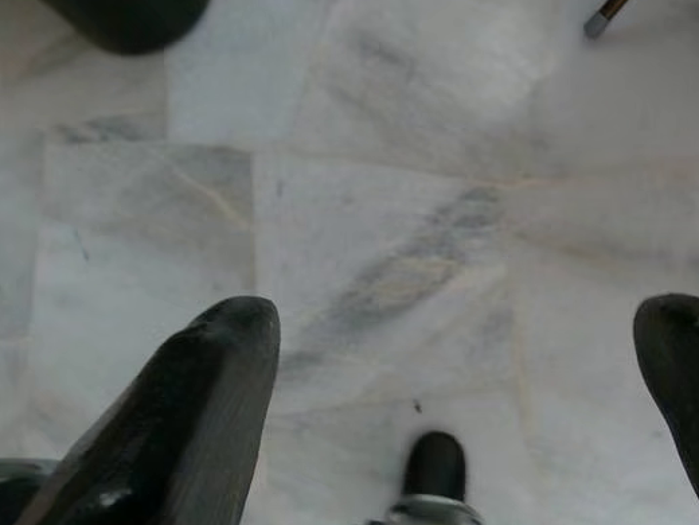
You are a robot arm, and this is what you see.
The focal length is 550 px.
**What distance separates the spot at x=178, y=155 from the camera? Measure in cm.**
I'd estimate 80.1cm.

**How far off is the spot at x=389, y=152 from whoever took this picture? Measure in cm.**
Estimated at 71.5cm.

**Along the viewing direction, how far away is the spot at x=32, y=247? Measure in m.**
0.842m, roughly.

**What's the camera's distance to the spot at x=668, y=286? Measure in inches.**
The spot at x=668, y=286 sits about 24.4in away.

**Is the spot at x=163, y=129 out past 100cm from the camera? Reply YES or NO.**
NO

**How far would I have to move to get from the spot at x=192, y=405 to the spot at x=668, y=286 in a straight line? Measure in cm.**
Straight line: 68.3cm.

